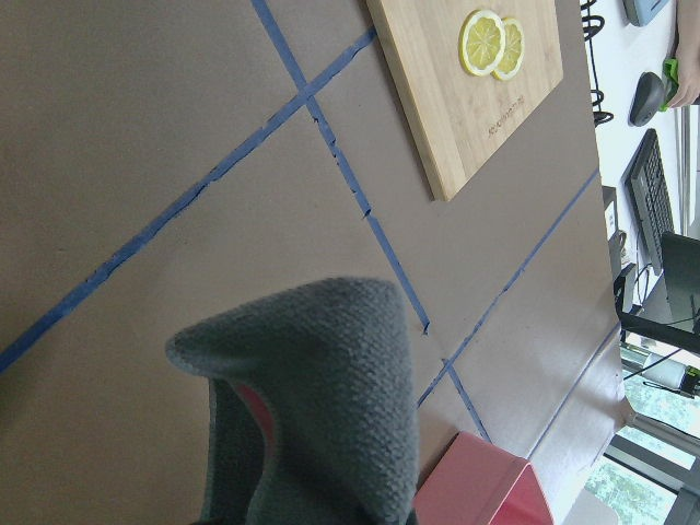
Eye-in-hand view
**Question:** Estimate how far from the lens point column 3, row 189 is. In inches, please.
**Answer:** Maybe 11.0 inches.

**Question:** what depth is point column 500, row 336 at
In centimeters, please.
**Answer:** It's 71.5 centimeters away.

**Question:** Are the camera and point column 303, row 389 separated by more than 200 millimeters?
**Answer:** No.

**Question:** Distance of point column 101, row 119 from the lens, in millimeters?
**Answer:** 302 millimeters, roughly.

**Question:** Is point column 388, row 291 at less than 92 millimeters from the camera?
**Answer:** No.

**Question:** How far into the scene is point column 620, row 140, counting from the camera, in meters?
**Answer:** It's about 1.039 meters away.

